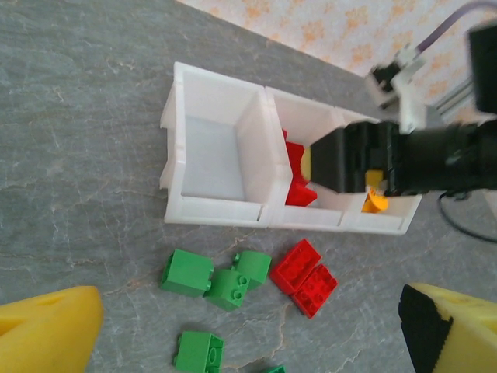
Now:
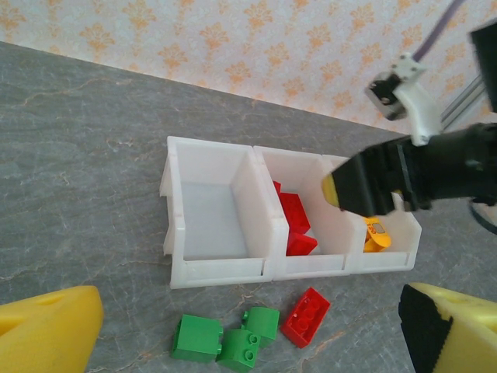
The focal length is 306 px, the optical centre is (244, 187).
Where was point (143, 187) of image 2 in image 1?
[143, 116]
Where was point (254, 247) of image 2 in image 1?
[253, 192]
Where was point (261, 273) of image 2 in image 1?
[257, 219]
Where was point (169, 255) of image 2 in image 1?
[165, 189]
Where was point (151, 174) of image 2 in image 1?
[153, 103]
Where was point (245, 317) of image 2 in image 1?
[236, 259]
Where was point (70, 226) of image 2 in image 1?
[62, 146]
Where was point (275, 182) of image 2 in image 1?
[282, 128]
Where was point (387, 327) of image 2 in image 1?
[370, 285]
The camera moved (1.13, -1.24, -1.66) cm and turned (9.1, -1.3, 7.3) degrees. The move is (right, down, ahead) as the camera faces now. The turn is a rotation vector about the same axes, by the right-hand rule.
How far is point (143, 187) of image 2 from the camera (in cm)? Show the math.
In image 1: (143, 116)
Lens distortion: small
Without the rotation = (143, 116) rotated by (-9.1, 1.3, -7.3) degrees = (148, 178)
Disparity in y = 178 - 187 = -9 px, too small to triangulate
Estimated depth ~ 42.2 cm
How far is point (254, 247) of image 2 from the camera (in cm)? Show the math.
In image 1: (253, 192)
Lens distortion: small
Without the rotation = (253, 192) rotated by (-9.1, 1.3, -7.3) degrees = (264, 239)
Disparity in x = 264 - 254 = 10 px
Pixels from centre = 264 - 244 = 20 px
Depth = (focal length * move right - pixels from centre * move ahead) / disparity = (306 * 1.13 - 20 * (-1.66)) / 10 = (345.78 - (-33.2)) / 10 = 378.98 / 10 = 37.9 cm
